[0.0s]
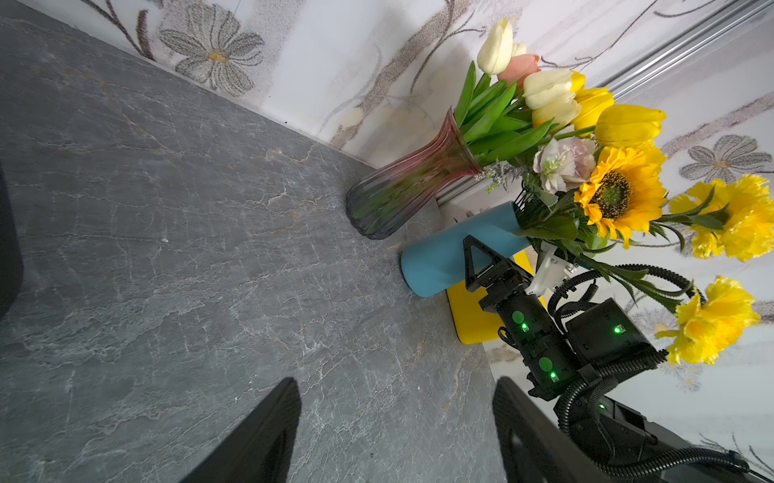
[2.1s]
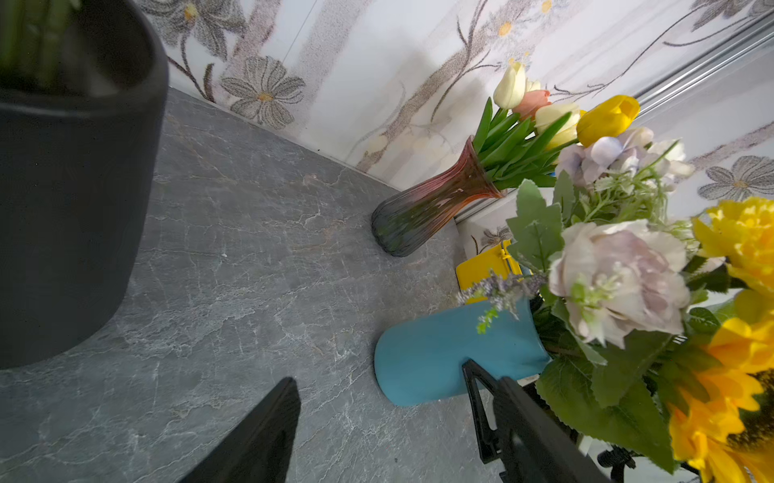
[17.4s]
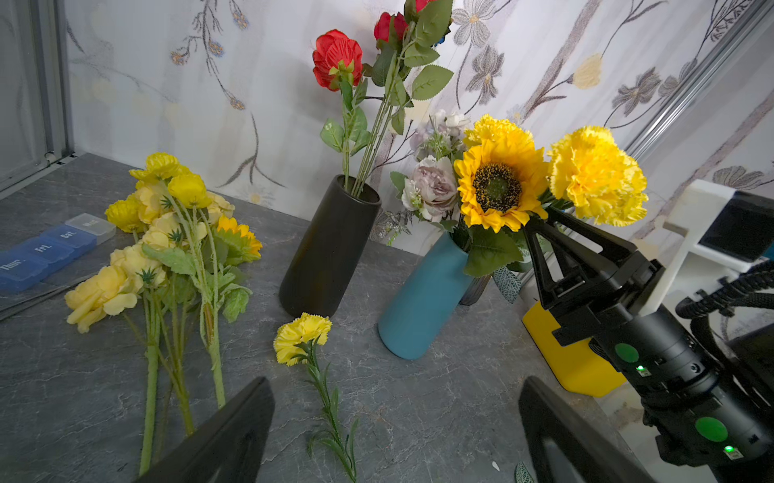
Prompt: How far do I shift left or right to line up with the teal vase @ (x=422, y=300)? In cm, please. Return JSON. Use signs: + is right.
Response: {"right_cm": 4.4}

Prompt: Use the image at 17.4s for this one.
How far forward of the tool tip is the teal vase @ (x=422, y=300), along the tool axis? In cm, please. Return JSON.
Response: {"result_cm": 26.1}

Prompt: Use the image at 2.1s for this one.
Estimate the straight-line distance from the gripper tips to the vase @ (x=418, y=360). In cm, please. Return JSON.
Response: {"result_cm": 22.5}

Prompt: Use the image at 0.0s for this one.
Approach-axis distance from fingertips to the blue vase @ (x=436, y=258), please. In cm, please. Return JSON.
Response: {"result_cm": 32.6}

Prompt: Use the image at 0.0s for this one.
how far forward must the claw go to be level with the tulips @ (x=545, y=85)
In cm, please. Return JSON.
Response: {"result_cm": 24.1}

